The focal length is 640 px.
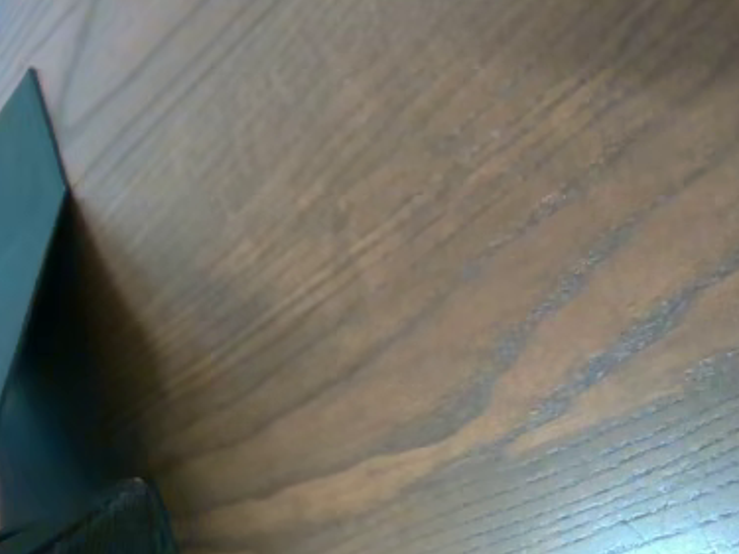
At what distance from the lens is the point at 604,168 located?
0.174 meters

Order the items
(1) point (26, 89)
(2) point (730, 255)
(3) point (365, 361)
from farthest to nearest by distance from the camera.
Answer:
1. (1) point (26, 89)
2. (3) point (365, 361)
3. (2) point (730, 255)

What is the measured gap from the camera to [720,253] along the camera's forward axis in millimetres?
155

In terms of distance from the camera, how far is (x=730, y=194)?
15.3 cm

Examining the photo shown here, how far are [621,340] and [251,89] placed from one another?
17.9cm

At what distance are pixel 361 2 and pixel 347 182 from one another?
0.206ft

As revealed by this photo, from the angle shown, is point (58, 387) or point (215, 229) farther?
point (58, 387)

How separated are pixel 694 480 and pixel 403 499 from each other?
103 millimetres

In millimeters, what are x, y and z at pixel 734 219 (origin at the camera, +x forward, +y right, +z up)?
(152, 93, 15)

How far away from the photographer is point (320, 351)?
250 millimetres

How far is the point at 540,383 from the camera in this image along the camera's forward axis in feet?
0.622

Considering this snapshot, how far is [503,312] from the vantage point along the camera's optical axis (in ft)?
0.646

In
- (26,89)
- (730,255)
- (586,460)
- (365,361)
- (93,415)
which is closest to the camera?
(730,255)

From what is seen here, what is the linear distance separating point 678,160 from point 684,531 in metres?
0.101

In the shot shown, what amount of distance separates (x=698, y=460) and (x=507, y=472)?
60 mm

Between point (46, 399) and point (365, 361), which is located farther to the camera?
point (46, 399)

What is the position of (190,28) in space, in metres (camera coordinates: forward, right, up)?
(0.294, -0.077, 0.108)

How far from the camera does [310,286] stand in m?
0.252

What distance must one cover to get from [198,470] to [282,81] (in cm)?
17.6

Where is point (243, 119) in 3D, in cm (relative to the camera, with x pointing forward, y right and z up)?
(27.3, -5.0, 6.4)

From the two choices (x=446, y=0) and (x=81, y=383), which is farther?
(x=81, y=383)

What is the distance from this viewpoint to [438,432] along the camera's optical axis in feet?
0.706

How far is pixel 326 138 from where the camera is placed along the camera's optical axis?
244mm
